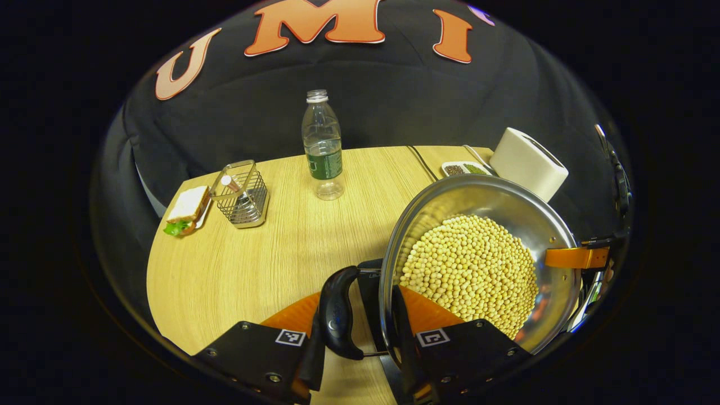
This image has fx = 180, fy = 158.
Between the spot at (320, 208) and the spot at (273, 178), the nearer to the camera turns out to be the spot at (320, 208).
From where the picture was taken, the spot at (262, 247) is about 21.1 cm away.
The depth of the spot at (387, 279) is 11.1 cm.
Comparing the spot at (402, 269) and the spot at (257, 259), the more distant object is the spot at (257, 259).
